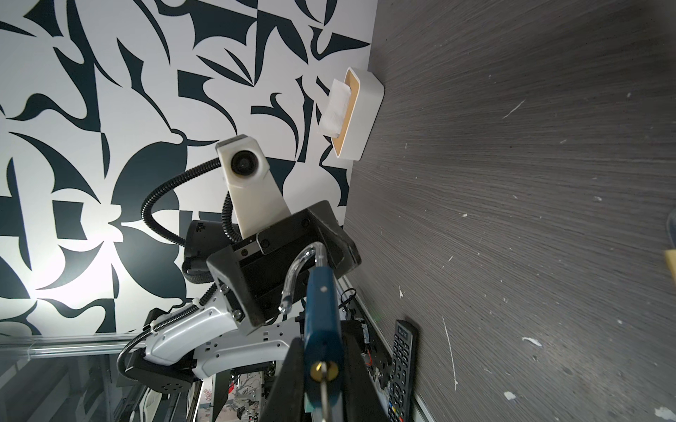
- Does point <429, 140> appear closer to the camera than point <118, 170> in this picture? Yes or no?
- yes
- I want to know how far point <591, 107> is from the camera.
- About 189 millimeters.
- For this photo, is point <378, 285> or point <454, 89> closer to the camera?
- Point <454, 89> sits closer.
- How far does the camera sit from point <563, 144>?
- It's 204 millimeters away.
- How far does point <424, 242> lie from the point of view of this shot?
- Roughly 364 millimeters.
